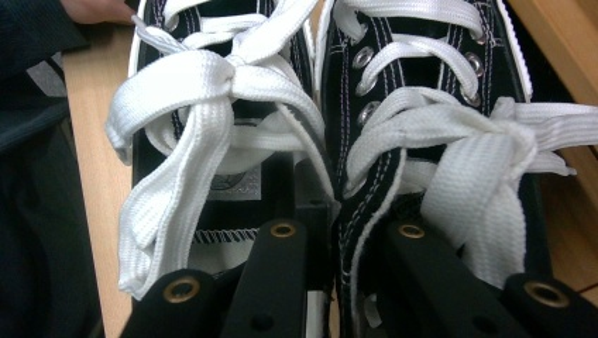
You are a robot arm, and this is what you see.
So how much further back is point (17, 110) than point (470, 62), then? Around 22.2 cm.
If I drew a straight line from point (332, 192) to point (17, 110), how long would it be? Around 39.8 cm.
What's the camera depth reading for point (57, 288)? Around 30.2 cm.
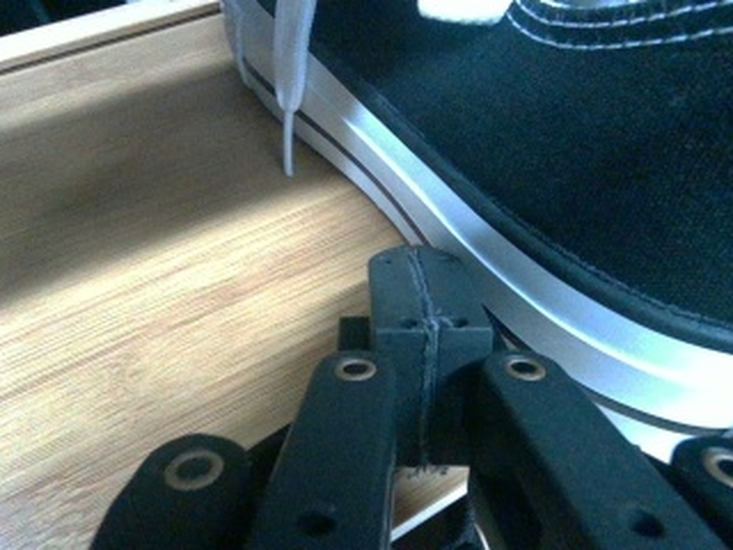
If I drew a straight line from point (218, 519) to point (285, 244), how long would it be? Around 8.6 cm.
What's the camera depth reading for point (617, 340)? Around 7.8 cm.
